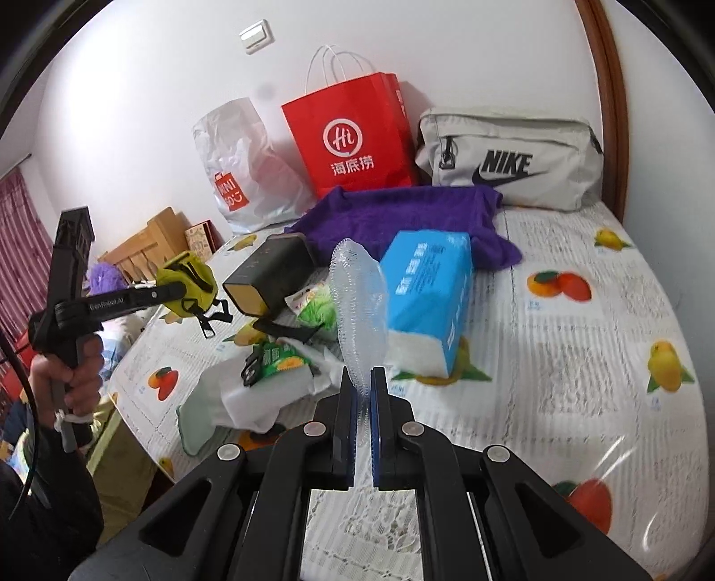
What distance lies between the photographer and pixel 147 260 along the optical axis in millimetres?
1150

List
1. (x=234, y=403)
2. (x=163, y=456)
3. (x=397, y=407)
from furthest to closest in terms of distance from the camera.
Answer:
(x=163, y=456) > (x=234, y=403) > (x=397, y=407)

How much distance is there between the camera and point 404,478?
5.9cm

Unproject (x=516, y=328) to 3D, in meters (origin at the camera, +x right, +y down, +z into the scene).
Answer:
(0.156, 0.035, 0.237)

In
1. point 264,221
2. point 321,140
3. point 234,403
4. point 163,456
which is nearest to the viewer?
point 234,403

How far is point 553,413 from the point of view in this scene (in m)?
0.160

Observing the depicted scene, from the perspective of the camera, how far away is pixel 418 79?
0.471m

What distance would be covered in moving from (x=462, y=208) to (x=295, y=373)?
1.264 feet

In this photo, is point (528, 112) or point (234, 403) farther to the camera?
point (528, 112)

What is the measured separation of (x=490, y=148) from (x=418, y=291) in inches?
13.54

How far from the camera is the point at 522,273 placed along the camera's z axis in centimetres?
29.0

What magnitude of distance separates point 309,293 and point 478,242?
22.8 cm

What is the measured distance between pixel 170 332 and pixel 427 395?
0.458 m

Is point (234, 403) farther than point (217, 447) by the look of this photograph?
No

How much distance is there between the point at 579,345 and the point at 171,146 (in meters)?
1.221

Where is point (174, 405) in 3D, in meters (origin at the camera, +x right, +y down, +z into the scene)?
(-0.243, 0.147, 0.280)

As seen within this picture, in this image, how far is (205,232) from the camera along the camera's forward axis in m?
0.927

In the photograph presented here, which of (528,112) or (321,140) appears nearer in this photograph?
(528,112)

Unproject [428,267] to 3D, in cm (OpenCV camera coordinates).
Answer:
(6.6, -2.2, 25.1)

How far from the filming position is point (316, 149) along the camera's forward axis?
541 mm

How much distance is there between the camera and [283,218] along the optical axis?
0.621 m

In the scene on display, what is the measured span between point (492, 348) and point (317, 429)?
0.686ft

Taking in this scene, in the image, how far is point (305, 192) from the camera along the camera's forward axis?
0.626 meters
